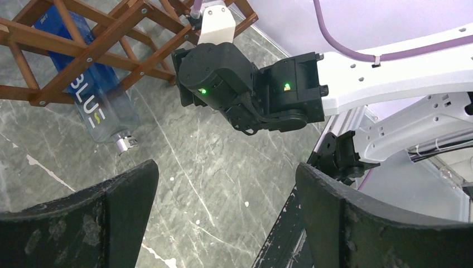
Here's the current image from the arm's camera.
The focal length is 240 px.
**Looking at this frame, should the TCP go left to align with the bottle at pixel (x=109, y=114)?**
Yes.

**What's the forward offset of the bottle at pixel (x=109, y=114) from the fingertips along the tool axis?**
6.7 inches.

